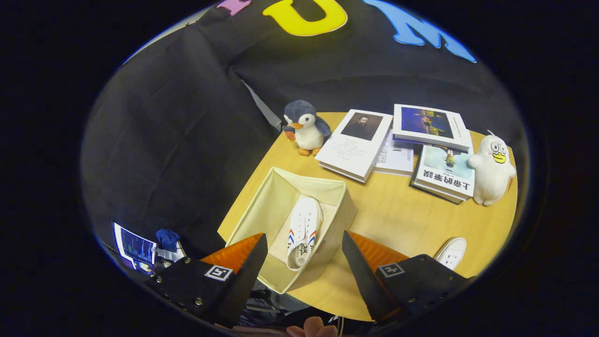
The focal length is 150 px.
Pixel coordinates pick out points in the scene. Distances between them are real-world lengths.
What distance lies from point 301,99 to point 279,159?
445 millimetres

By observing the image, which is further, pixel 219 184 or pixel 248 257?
pixel 219 184

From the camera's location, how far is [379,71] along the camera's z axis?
0.41 metres

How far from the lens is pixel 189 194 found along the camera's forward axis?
0.81 m

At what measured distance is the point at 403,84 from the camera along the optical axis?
39.5 cm

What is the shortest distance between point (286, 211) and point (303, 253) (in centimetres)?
15.9

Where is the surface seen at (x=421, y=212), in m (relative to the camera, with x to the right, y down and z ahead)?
(0.307, 0.115, 0.307)

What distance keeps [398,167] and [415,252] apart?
0.27m

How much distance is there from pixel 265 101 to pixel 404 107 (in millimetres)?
901

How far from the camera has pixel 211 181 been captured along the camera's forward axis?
0.92 metres

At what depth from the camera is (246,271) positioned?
3.18 inches

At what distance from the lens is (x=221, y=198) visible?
1.00 metres

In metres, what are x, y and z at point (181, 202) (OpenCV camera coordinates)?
(-0.822, 0.213, 0.770)

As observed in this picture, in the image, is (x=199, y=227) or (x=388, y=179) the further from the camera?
(x=199, y=227)

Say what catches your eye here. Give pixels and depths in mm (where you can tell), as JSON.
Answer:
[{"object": "cream fabric storage box", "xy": [281, 194], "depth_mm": 425}, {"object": "screen", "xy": [135, 248]}, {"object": "penguin plush", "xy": [305, 127], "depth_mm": 473}, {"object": "white duck plush", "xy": [491, 170]}]

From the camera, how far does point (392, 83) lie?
0.42m

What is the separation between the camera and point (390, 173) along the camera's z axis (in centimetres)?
41.4

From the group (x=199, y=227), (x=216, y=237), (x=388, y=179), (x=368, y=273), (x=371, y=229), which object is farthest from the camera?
(x=216, y=237)
